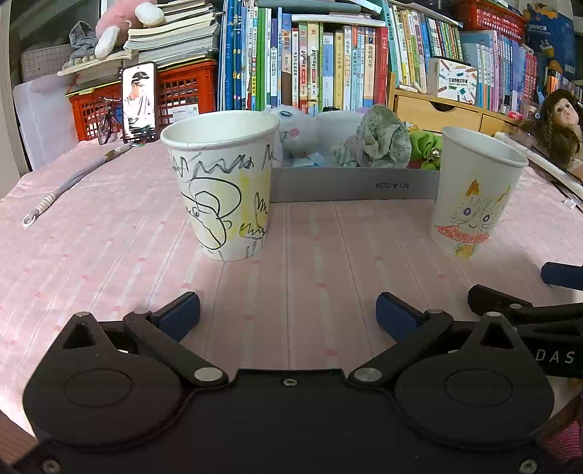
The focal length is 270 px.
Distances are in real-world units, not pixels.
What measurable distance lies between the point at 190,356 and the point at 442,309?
0.492ft

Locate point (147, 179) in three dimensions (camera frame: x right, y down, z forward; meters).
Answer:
(-0.175, -0.062, 0.299)

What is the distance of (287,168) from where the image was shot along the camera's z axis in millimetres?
226

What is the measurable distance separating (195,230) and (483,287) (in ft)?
0.633

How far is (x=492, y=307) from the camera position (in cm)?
12.0

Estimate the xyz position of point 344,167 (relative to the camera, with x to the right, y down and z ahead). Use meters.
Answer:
(0.048, -0.054, 0.232)

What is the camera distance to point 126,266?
17.6cm

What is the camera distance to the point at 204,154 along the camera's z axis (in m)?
0.132

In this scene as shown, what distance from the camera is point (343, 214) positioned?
23.3 centimetres

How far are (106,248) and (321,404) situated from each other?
0.216 metres

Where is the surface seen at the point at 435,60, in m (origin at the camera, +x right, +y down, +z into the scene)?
(0.333, -0.385, 0.466)

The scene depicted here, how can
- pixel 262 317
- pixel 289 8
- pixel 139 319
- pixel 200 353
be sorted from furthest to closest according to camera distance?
pixel 289 8 > pixel 262 317 > pixel 200 353 > pixel 139 319

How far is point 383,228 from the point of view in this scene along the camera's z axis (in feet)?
0.717

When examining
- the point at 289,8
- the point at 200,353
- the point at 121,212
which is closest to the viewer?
the point at 200,353

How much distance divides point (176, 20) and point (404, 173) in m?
0.525

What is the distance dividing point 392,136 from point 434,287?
0.167m

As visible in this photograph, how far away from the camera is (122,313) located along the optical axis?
0.142 metres

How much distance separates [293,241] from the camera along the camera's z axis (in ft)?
0.671

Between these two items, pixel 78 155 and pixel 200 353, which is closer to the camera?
pixel 200 353

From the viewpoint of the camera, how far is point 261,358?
127 millimetres

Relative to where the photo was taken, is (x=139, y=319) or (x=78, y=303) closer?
(x=139, y=319)

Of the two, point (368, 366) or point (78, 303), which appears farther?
point (78, 303)

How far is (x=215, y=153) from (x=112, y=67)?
0.543 meters
